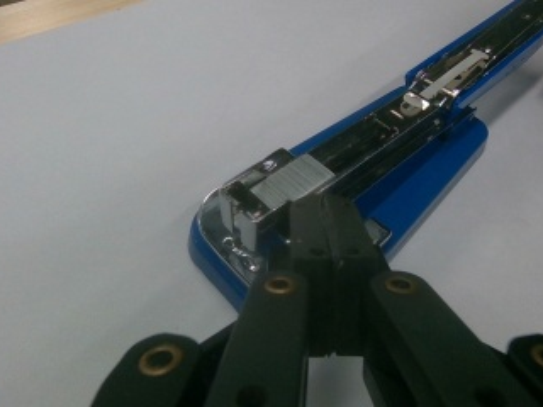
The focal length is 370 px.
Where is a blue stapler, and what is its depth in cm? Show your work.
Position in the image: (387, 160)
Endpoints: (366, 108), (430, 210)
Apparent size = √((430 - 366)² + (210 - 108)²) = 120 px
Real size ≈ 4.5 cm
Depth = focal length · real size / apparent size = 370 · 4.5 / 120 = 13.9 cm
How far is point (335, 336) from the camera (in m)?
0.077
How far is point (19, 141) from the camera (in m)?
0.159
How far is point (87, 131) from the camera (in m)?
0.165
